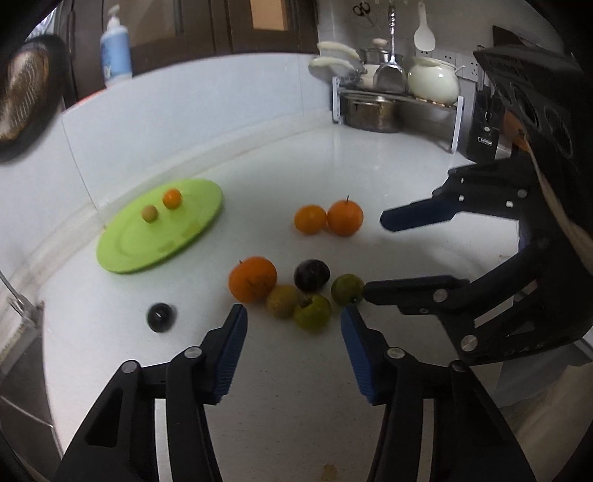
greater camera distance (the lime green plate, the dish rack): The dish rack.
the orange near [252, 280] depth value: 0.17 meters.
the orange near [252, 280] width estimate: 0.04 meters.
